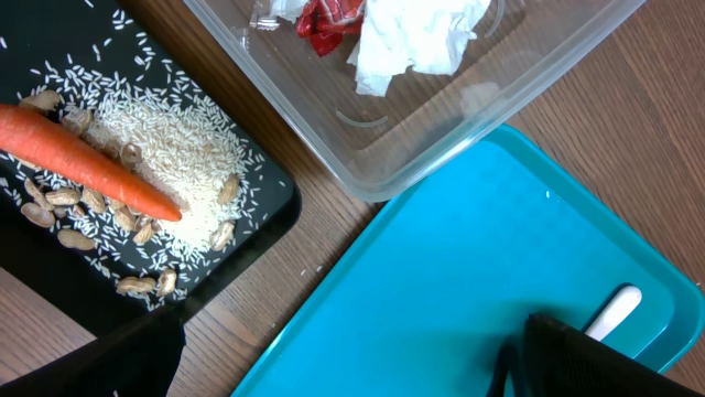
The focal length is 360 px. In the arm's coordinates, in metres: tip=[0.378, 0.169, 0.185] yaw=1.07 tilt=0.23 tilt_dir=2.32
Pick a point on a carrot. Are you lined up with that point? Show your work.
Carrot: pixel (35, 139)
Going straight down, the gripper lands at: (335, 184)
Error right in the image ≈ -0.192 m
Error up in the image ≈ 0.038 m
Image right, in the arm's axes = (cos(yaw), sin(yaw)) = (cos(1.07), sin(1.07)) = (0.480, 0.877)
Image up, in the arm's axes = (-sin(yaw), cos(yaw)) = (-0.877, 0.480)
Move = error right × image right + error up × image up = -0.192 × (0.480, 0.877) + 0.038 × (-0.877, 0.480) = (-0.125, -0.150) m
New position = tip + move = (0.378, 0.169) + (-0.125, -0.150) = (0.253, 0.019) m
Distance to move = √((-0.125)² + (-0.150)²) = 0.195 m
Lined up (within 0.02 m)? 0.195 ≥ 0.02, so no
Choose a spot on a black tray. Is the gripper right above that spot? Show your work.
Black tray: pixel (52, 29)
Going straight down, the gripper lands at: (335, 184)
Error right in the image ≈ -0.189 m
Error up in the image ≈ 0.108 m
Image right, in the arm's axes = (cos(yaw), sin(yaw)) = (cos(1.07), sin(1.07)) = (0.480, 0.877)
Image up, in the arm's axes = (-sin(yaw), cos(yaw)) = (-0.877, 0.480)
Move = error right × image right + error up × image up = -0.189 × (0.480, 0.877) + 0.108 × (-0.877, 0.480) = (-0.185, -0.114) m
New position = tip + move = (0.378, 0.169) + (-0.185, -0.114) = (0.193, 0.055) m
Distance to move = √((-0.185)² + (-0.114)²) = 0.217 m
Lined up (within 0.02 m)? 0.217 ≥ 0.02, so no
